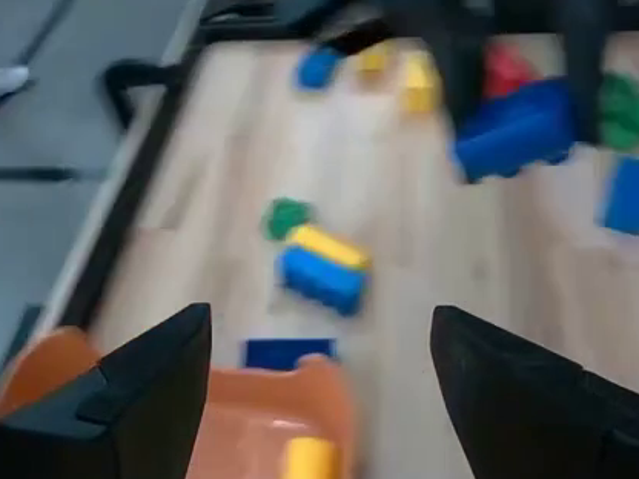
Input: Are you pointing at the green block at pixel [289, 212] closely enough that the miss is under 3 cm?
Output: no
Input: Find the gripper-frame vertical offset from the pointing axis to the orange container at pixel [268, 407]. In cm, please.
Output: The up/down offset of the orange container at pixel [268, 407] from the tool axis, in the tool frame, is 16 cm down.
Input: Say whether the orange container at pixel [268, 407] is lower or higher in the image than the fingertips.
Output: In the image, the orange container at pixel [268, 407] appears lower than the fingertips.
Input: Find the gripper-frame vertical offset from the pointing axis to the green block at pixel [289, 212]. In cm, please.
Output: The TCP, moving up or down in the end effector's frame to center on the green block at pixel [289, 212], needs to go 7 cm down.
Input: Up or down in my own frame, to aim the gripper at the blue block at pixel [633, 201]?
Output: In the gripper frame, pointing straight at the blue block at pixel [633, 201] requires the gripper to move down.
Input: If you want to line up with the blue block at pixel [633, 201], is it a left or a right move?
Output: With respect to the fingers, the blue block at pixel [633, 201] is located on the right.
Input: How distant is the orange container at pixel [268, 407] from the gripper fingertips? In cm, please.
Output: Measured at the fingertips, my distance to the orange container at pixel [268, 407] is 24 cm.
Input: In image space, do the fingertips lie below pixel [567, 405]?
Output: No.
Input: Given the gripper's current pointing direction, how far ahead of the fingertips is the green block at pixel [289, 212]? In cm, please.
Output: For the fingertips to be even with the green block at pixel [289, 212], the arm must advance 30 cm.
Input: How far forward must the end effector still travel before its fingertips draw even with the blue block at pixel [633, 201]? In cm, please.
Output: The axial distance from the jaws to the blue block at pixel [633, 201] is 27 cm.
